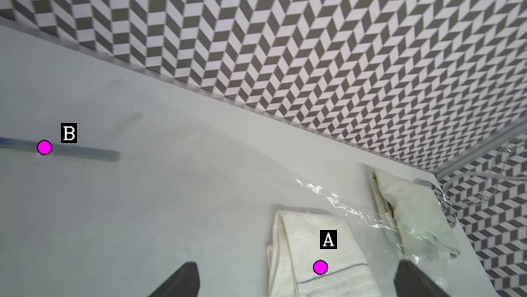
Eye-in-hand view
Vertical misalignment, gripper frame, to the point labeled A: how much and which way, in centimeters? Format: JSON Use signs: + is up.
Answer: {"up_cm": -25.0}
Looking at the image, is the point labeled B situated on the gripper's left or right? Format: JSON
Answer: {"result": "left"}
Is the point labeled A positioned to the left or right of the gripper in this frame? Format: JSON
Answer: {"result": "right"}
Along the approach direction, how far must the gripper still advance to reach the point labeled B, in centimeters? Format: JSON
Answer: {"result_cm": 17.6}
